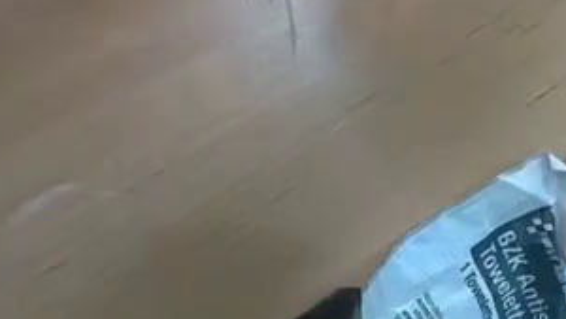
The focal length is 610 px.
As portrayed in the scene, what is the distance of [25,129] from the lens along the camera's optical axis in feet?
0.253

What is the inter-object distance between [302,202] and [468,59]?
0.036 metres

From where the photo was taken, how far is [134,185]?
0.271 feet

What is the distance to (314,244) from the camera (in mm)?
94

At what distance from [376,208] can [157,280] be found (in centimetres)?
3.4

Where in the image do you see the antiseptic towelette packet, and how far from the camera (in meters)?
(476,306), 0.108 meters

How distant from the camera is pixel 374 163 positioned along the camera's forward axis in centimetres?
9.5

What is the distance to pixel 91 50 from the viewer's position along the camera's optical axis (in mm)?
78

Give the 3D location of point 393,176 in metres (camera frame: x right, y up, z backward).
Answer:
(0.018, -0.003, -0.097)

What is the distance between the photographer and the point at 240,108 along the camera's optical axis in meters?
0.086

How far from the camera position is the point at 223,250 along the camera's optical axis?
89 millimetres

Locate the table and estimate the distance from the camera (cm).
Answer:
(85, 99), 7.9 cm

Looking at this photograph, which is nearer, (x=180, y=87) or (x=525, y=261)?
(x=180, y=87)

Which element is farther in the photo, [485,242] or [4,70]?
[485,242]

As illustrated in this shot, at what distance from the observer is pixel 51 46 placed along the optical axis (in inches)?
3.01

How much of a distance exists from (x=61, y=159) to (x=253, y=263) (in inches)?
1.13

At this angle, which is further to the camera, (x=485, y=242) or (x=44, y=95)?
(x=485, y=242)

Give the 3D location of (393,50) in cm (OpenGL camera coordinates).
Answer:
(1.7, 1.6, -9.3)

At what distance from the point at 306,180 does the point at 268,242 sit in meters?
0.011
